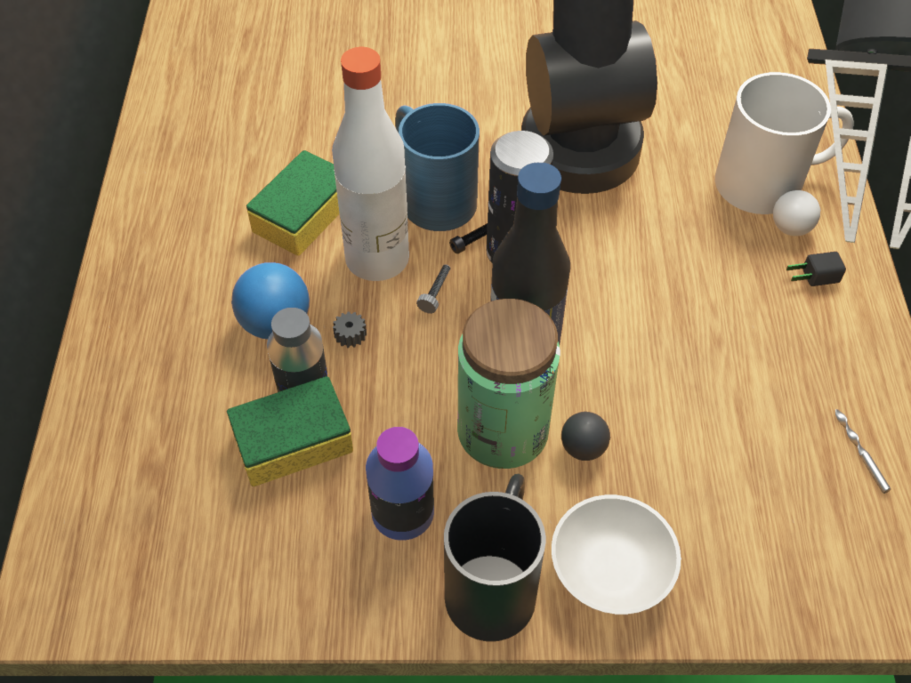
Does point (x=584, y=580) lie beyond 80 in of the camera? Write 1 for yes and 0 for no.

0

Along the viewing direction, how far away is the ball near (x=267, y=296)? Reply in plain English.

About 35.6 in.

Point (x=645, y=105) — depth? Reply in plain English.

Close to 39.1 in.

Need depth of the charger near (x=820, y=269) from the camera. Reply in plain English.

Maybe 38.4 in.

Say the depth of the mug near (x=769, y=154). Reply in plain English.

Its depth is about 38.7 in.

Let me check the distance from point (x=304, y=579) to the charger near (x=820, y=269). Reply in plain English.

That's roughly 20.9 in.

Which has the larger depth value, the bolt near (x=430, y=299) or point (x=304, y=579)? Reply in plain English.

The bolt near (x=430, y=299) is more distant.

